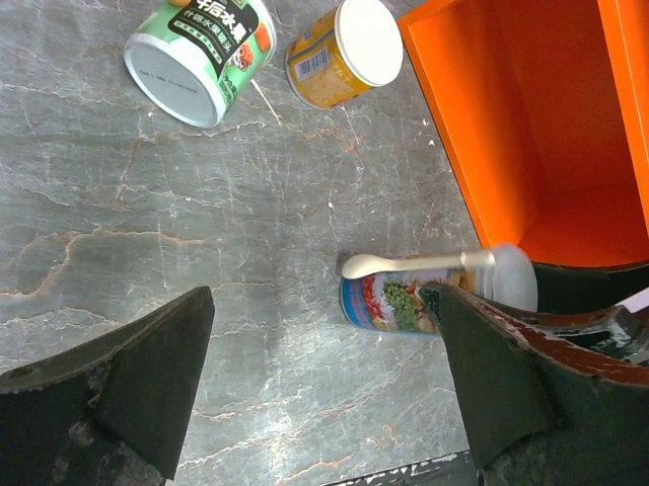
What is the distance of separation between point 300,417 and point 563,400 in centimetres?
28.1

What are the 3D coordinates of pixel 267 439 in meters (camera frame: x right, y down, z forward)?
(-0.048, 0.149, 0.296)

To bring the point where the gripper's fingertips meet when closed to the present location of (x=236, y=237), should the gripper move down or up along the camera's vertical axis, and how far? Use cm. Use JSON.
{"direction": "up", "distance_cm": 2.3}

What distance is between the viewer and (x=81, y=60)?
0.758ft

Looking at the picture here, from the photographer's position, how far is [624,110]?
13.48 inches

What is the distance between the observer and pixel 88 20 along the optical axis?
0.23m

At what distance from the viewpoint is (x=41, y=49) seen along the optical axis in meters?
0.22

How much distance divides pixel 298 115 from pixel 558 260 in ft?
1.20

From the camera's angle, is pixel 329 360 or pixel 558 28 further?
pixel 558 28

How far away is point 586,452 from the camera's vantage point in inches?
2.52

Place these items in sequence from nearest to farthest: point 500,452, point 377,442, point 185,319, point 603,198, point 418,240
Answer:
point 500,452
point 185,319
point 377,442
point 418,240
point 603,198

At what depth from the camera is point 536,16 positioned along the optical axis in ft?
1.76

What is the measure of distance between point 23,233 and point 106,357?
173mm

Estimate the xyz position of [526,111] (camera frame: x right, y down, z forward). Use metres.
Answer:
(0.303, -0.202, 0.605)

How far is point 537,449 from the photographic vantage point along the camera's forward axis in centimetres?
7.8

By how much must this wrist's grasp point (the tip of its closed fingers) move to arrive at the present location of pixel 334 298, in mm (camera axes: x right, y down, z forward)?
(5, 30, 198)

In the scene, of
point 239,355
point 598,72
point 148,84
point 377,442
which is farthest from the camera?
point 598,72

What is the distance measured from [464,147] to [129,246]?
0.39 meters

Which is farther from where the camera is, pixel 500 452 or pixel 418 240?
pixel 418 240

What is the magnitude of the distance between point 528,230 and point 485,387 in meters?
0.54

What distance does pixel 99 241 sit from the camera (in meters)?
0.23

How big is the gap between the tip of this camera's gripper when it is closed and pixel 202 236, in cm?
15.3

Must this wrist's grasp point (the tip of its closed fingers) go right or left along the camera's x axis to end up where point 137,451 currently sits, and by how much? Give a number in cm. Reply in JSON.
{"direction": "left", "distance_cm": 4.3}

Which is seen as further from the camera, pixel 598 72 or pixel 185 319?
pixel 598 72

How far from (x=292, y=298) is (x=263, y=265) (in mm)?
38

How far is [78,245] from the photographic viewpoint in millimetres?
225

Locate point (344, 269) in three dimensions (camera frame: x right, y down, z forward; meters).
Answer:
(0.012, 0.024, 0.348)
